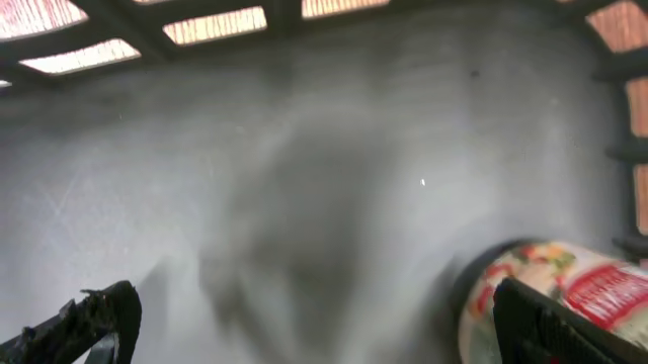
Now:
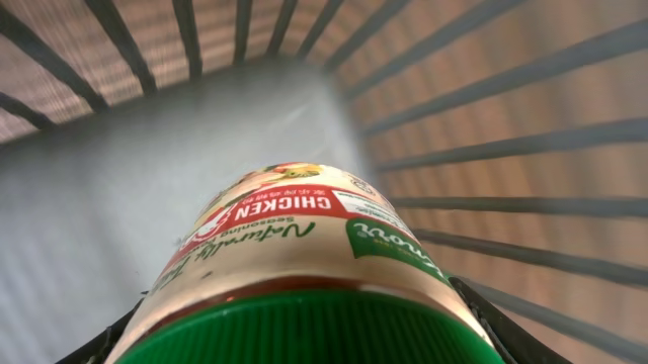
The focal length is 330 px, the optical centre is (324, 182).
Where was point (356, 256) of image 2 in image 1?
moved
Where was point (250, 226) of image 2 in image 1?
moved
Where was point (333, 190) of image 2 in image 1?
moved
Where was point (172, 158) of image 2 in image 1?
[230, 180]
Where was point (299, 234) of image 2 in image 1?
moved
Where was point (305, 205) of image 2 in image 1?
moved
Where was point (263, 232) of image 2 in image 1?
moved
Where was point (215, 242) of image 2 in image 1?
moved
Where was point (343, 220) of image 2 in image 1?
moved
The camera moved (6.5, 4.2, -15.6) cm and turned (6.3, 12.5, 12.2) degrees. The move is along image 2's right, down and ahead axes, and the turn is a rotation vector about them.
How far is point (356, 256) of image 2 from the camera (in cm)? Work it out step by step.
Same point in image 1: it moved, so can't triangulate
Estimated depth: about 6.1 cm
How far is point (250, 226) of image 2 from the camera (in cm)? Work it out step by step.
Same point in image 1: it moved, so can't triangulate
Estimated depth: about 7.1 cm
